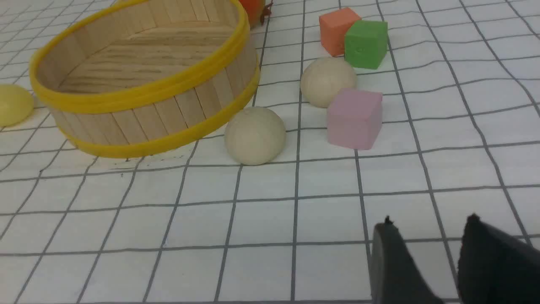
The cream bun @ (x=254, y=135) width (inches)? Round it. Number only.

2

How far off is the cream bun @ (x=254, y=135) from whoever took this picture (inches)? Round it. Number only.

12

